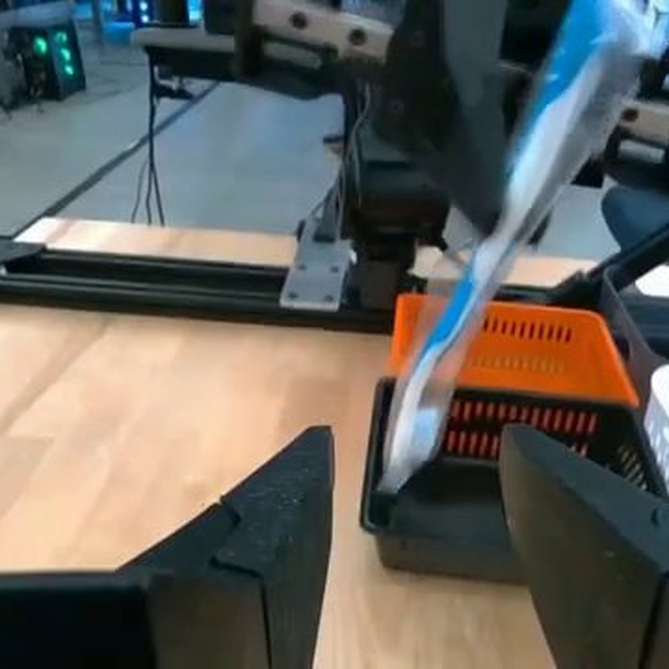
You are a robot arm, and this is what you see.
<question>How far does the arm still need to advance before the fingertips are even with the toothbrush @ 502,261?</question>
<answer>About 6.2 cm.</answer>
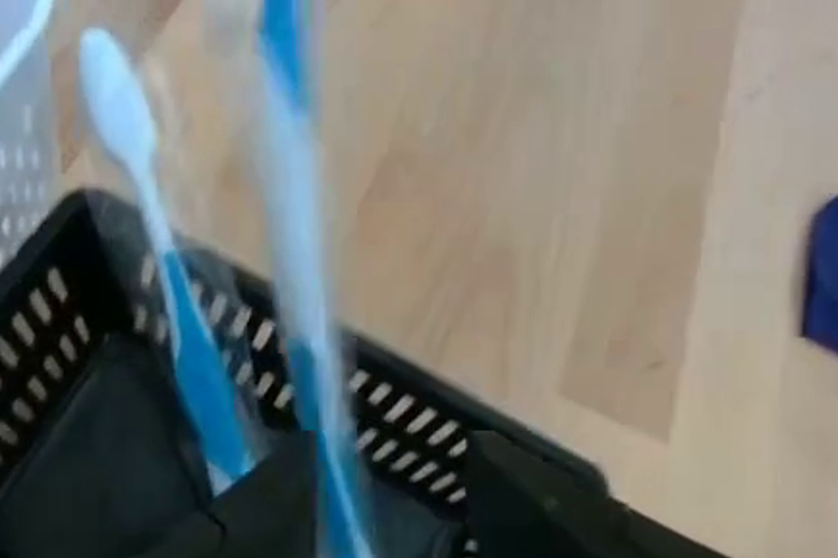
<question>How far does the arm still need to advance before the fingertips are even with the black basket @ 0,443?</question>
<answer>About 4.6 cm.</answer>
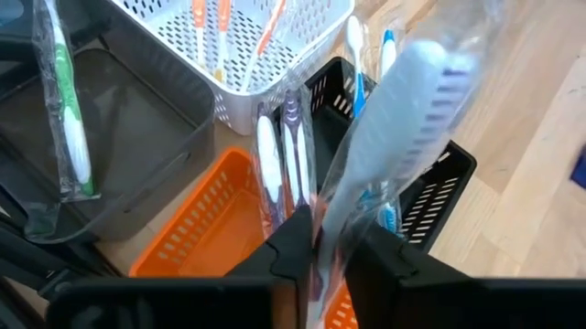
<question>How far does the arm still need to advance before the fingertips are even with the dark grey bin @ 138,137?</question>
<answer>About 16.8 cm.</answer>
